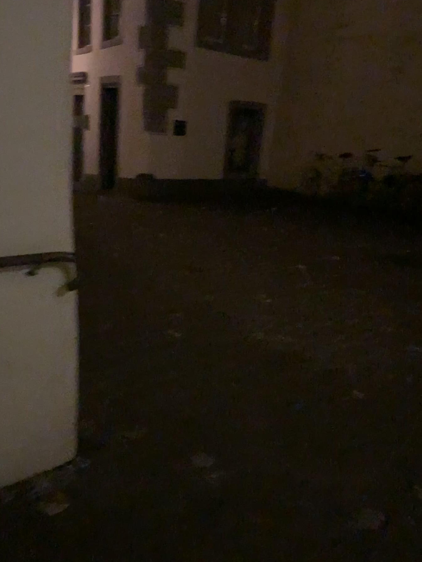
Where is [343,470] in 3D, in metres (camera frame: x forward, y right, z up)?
(2.03, 0.53, -0.77)

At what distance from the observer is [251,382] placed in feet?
8.83

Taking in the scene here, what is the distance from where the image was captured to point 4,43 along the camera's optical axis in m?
1.42

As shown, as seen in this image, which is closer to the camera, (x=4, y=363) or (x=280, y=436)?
(x=4, y=363)

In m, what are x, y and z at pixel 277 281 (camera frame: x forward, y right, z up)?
(4.51, 0.61, -0.01)

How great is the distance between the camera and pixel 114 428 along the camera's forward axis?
2170 mm

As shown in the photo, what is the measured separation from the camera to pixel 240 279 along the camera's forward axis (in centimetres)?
449

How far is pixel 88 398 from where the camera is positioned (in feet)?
7.76

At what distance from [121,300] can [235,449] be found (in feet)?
6.03

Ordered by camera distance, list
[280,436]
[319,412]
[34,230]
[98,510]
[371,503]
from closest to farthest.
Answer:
[34,230] → [98,510] → [371,503] → [280,436] → [319,412]

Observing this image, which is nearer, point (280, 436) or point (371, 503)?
point (371, 503)

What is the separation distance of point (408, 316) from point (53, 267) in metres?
3.02

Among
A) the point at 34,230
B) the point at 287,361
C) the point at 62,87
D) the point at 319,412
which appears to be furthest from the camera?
the point at 287,361

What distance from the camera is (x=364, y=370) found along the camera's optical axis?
116 inches

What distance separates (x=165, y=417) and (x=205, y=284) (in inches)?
81.6

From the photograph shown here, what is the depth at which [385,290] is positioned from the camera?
4439 mm

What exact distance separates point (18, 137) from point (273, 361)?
1.97 m

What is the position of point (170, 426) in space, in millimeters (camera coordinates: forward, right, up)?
(2225, -182, -649)

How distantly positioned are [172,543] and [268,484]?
0.45 m

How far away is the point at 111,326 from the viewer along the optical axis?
3181 mm

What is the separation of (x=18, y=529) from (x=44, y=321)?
2.28 ft

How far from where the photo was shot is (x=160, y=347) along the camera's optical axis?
9.76 ft

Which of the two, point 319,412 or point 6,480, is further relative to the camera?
point 319,412
